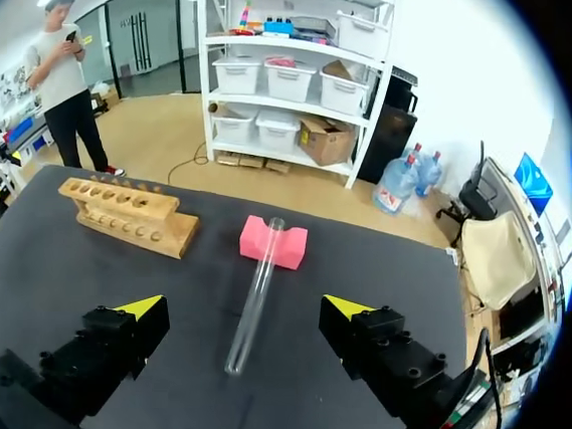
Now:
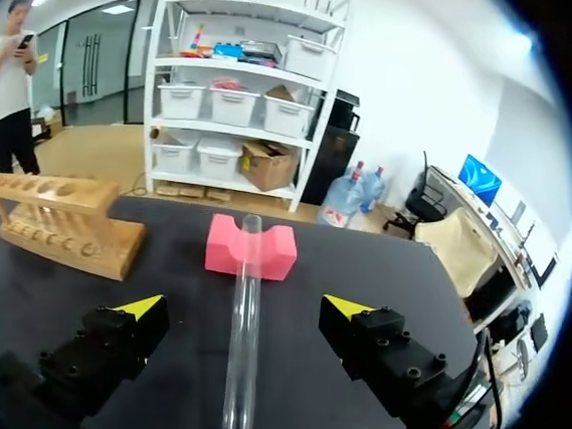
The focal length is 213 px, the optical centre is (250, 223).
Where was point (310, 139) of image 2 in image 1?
[367, 117]
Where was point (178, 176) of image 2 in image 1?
[238, 147]
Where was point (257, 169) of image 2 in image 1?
[315, 143]
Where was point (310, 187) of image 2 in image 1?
[367, 164]
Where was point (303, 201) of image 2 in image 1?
[360, 178]
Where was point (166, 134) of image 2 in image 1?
[224, 107]
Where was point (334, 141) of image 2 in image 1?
[391, 120]
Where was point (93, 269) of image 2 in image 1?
[159, 250]
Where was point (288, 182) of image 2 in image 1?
[345, 158]
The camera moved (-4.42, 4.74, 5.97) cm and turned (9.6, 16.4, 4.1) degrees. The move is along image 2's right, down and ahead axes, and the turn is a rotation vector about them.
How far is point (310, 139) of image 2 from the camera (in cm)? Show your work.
Same point in image 1: (367, 117)
Lens distortion: too large to triangulate
Estimated depth ≈ 133.2 cm
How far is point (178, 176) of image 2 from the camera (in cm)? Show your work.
Same point in image 1: (238, 147)
Lens distortion: small
Corrected for the turn = (238, 147) rotated by (-9.6, -16.4, -4.1) degrees = (172, 185)
Disparity in y = 185 - 176 = 9 px, too small to triangulate
Estimated depth ≈ 144.4 cm
